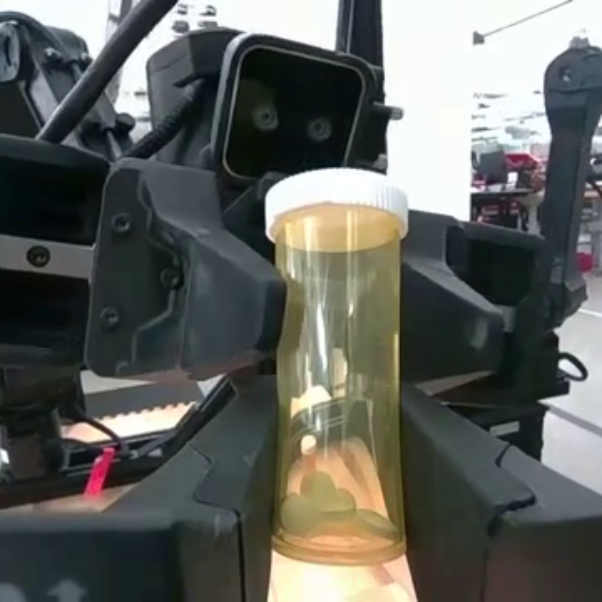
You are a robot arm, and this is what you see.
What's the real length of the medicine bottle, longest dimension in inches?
2.4 in.
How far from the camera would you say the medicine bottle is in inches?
3.6 in.
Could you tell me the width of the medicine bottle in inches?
0.8 in.
